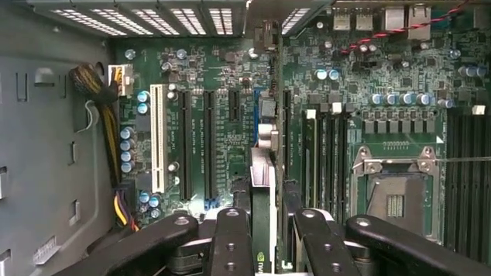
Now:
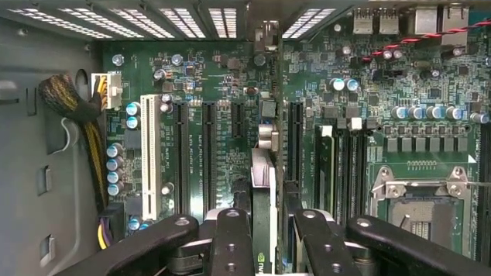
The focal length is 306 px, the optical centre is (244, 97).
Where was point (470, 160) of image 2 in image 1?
[438, 141]
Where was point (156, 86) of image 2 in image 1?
[163, 77]
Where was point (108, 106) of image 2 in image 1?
[123, 93]
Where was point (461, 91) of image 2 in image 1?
[430, 80]
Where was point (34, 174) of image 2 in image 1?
[63, 148]
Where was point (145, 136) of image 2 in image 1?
[154, 120]
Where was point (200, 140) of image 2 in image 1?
[201, 124]
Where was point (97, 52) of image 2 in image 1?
[111, 47]
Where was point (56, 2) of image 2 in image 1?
[90, 4]
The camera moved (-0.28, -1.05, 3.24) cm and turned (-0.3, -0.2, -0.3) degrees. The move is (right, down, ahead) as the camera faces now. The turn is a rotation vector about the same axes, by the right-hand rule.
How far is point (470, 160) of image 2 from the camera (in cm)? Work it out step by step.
Match in image 1: (438, 141)
Lens distortion: small
With the camera's turn undone = (438, 141) rotated by (0.3, 0.2, 0.3) degrees = (439, 140)
Shift in x = 439 − 470 = -31 px
Pixels from centre = 439 − 244 = 195 px
Depth = (focal length × move right − pixels from centre × move ahead) / shift = (306 × (-0.28) − 195 × 3.24) / (-31) = (-85.68 − 631.8) / (-31) = -717.48 / (-31) = 23.1 cm
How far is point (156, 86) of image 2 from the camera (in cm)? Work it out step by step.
Match in image 1: (163, 77)
Lens distortion: small
With the camera's turn undone = (163, 77) rotated by (0.3, 0.2, 0.3) degrees = (164, 75)
Shift in y = 75 − 86 = -11 px
Pixels from centre = 75 − 97 = -22 px
Depth = (focal length × move down − pixels from centre × move ahead) / shift = (306 × (-1.05) − (-22) × 3.24) / (-11) = (-321.3 − (-71.28)) / (-11) = -250.02 / (-11) = 22.7 cm
